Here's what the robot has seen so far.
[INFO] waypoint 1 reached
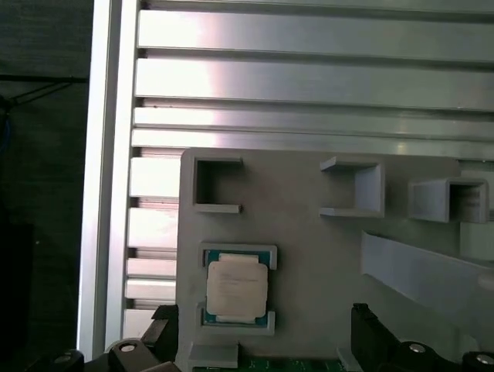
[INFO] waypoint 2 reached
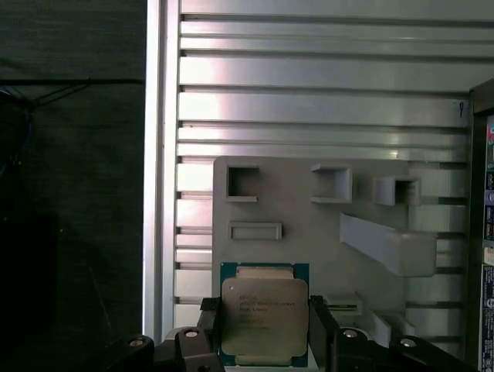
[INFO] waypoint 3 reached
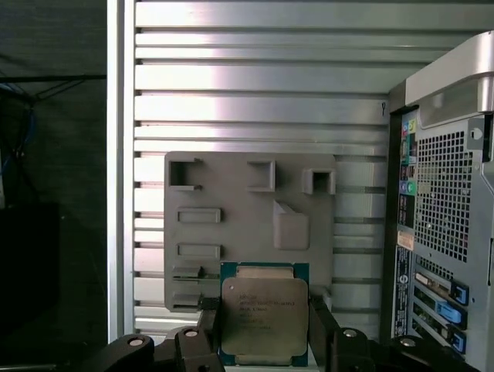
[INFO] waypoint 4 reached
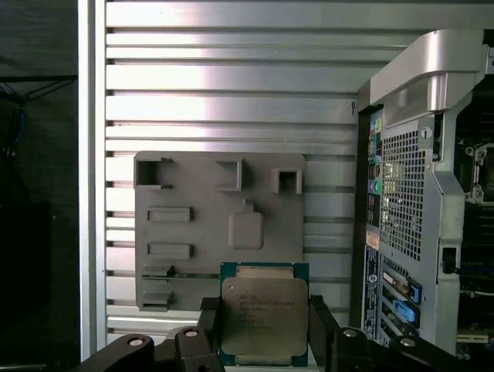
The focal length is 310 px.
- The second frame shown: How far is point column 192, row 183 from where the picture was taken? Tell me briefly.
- About 34.6 cm from the camera.
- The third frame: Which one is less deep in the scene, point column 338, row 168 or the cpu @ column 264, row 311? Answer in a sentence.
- I'd say the cpu @ column 264, row 311.
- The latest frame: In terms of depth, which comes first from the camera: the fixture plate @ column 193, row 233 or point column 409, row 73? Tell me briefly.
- Going with point column 409, row 73.
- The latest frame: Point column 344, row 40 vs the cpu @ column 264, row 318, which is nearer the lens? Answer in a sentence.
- The cpu @ column 264, row 318 sits closer.
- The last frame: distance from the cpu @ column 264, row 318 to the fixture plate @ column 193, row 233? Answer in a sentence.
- They're about 25.9 cm apart.
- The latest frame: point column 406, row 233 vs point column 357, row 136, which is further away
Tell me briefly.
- point column 357, row 136
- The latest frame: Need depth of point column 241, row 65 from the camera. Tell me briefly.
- Close to 39.1 cm.
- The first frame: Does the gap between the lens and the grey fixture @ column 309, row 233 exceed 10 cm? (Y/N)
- Y.
